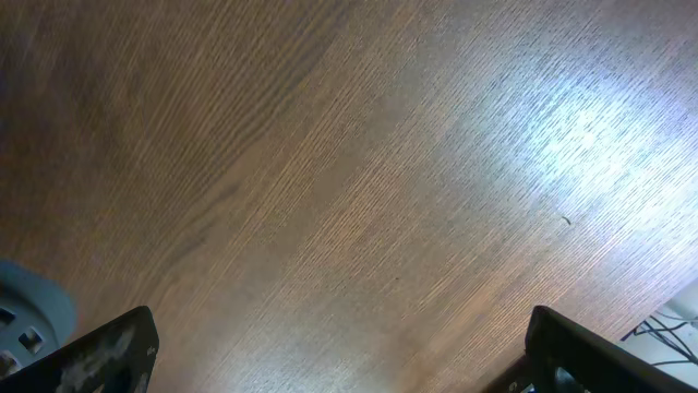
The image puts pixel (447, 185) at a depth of 267 mm.
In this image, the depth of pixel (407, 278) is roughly 297 mm.
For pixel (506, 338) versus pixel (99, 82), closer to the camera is pixel (99, 82).
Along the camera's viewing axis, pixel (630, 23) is 230 mm out.
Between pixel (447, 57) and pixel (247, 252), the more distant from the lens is pixel (247, 252).
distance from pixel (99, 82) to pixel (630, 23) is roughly 349 mm
